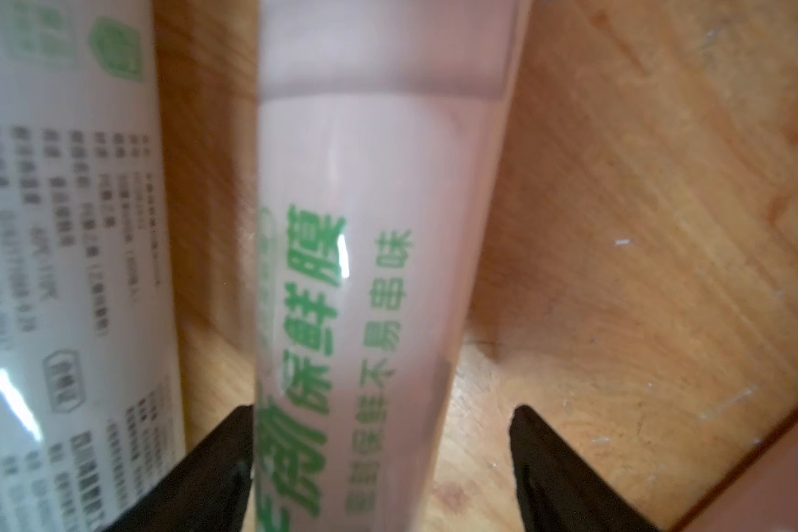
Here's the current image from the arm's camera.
1. If the end effector should aim straight at the white-green roll at pixel (377, 286), what in-plane move is needed (millimeters)?
0mm left, 59mm up
